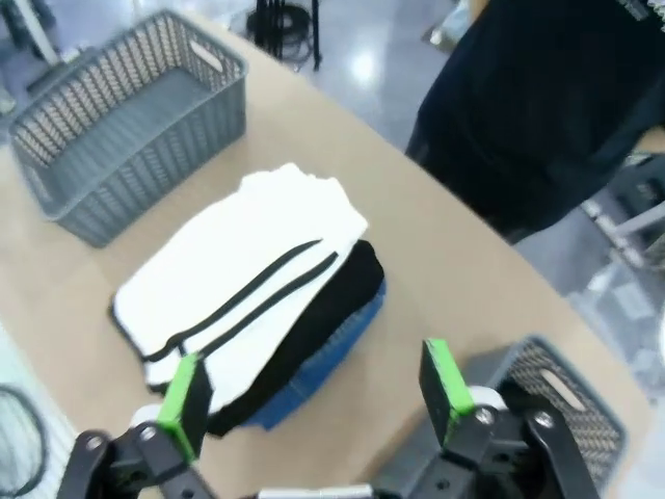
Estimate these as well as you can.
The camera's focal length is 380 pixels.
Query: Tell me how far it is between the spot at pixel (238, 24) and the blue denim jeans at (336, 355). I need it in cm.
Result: 196.8
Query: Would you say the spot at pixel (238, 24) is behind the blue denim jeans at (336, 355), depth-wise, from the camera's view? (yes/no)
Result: Yes
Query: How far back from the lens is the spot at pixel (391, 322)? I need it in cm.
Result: 45.9
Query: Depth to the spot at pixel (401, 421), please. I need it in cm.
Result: 42.2
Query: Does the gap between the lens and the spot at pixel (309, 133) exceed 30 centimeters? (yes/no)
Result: Yes
